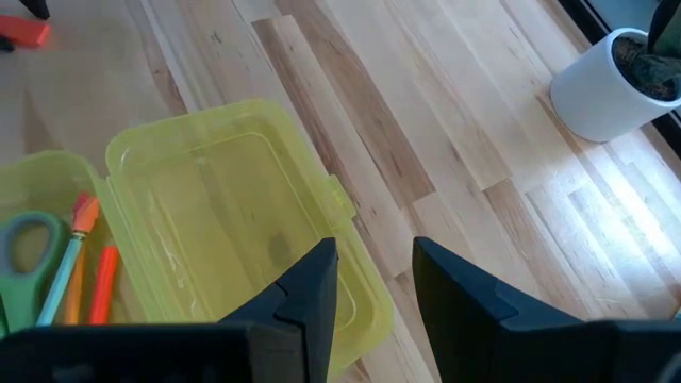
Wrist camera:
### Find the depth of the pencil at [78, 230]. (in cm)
~23.6 centimeters

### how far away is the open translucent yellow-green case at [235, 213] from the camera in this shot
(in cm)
~27.8 centimeters

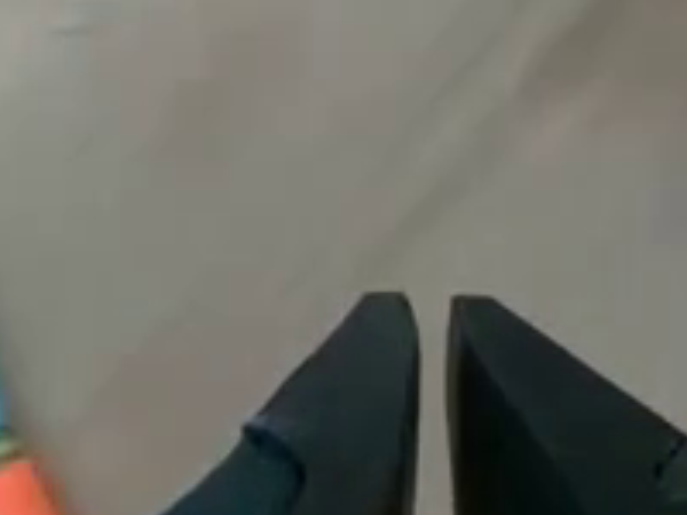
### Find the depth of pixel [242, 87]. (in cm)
~18.5 centimeters

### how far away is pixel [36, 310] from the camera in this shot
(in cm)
~18.0 centimeters

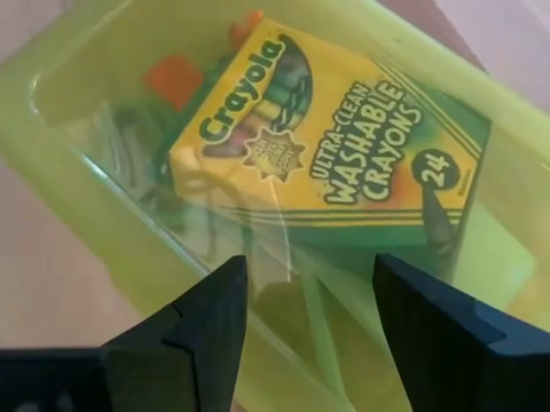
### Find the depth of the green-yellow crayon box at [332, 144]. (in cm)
~17.0 centimeters

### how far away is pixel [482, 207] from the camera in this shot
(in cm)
~16.9 centimeters

